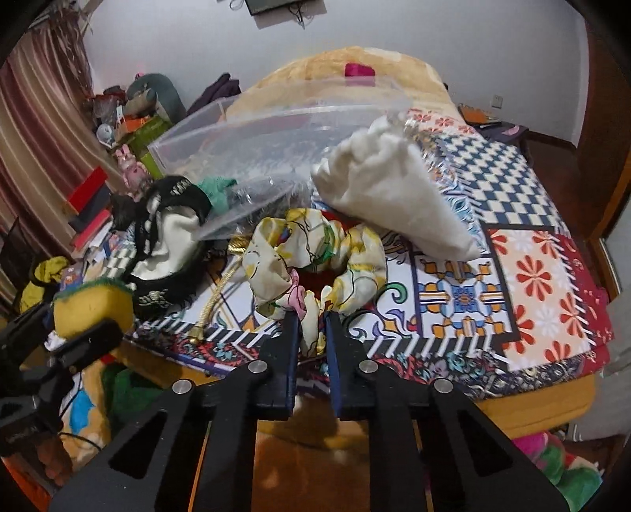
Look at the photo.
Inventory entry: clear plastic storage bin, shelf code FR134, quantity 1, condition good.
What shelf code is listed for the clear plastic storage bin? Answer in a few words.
FR134
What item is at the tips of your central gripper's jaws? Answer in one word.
Scrunchie
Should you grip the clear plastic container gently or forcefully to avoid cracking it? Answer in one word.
Gently
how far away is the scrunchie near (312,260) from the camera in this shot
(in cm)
13.4 cm
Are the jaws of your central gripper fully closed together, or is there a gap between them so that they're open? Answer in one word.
Open
